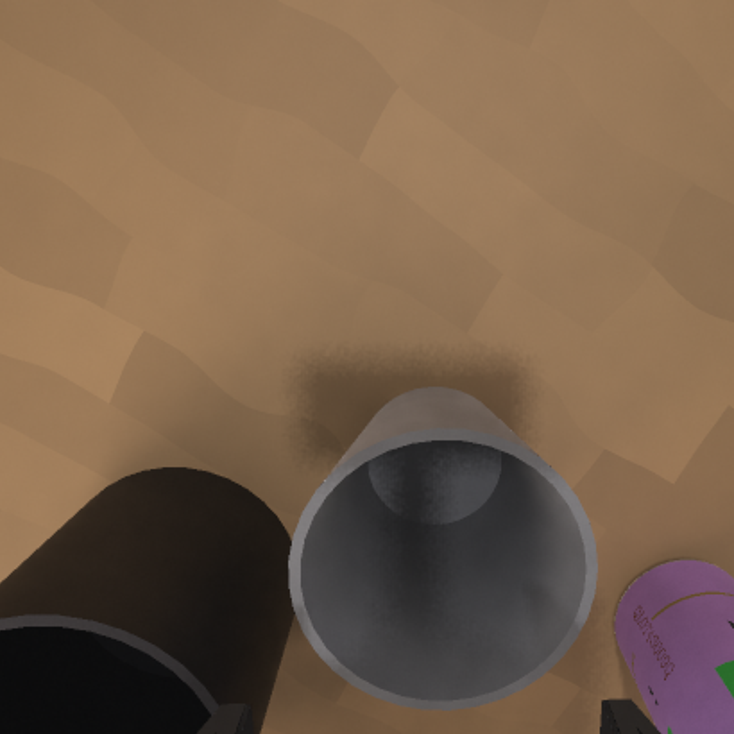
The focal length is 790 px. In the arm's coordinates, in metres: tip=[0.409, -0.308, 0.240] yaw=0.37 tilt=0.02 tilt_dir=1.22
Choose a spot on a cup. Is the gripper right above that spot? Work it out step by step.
Cup: pixel (441, 557)
Spot straight below the gripper: (419, 432)
Offset right in the image ≈ 0.007 m
Offset up in the image ≈ -0.039 m
Image right, in the arm's axes = (cos(yaw), sin(yaw)) = (cos(0.37), sin(0.37)) = (0.932, 0.362)
Image up, in the arm's axes = (-sin(yaw), cos(yaw)) = (-0.362, 0.932)
Move = offset right * image right + offset up * image up = 0.007 * (0.932, 0.362) + (-0.039) * (-0.362, 0.932) = (0.021, -0.034) m
Goal = tip + move = (0.409, -0.308) + (0.021, -0.034) = (0.430, -0.342) m
Length of the move = sqrt(0.021^2 + (-0.034)^2) = 0.040 m
Lined up (within 0.02 m)? 0.040 >= 0.02, so no
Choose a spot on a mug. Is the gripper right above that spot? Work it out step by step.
Mug: pixel (85, 702)
Spot straight below the gripper: (419, 432)
Offset right in the image ≈ -0.120 m
Offset up in the image ≈ -0.090 m
Image right, in the arm's axes = (cos(yaw), sin(yaw)) = (cos(0.37), sin(0.37)) = (0.932, 0.362)
Image up, in the arm's axes = (-sin(yaw), cos(yaw)) = (-0.362, 0.932)
Move = offset right * image right + offset up * image up = -0.120 * (0.932, 0.362) + (-0.090) * (-0.362, 0.932) = (-0.079, -0.127) m
Goal = tip + move = (0.409, -0.308) + (-0.079, -0.127) = (0.330, -0.435) m
Length of the move = sqrt((-0.079)^2 + (-0.127)^2) = 0.150 m
Lined up (within 0.02 m)? 0.150 >= 0.02, so no
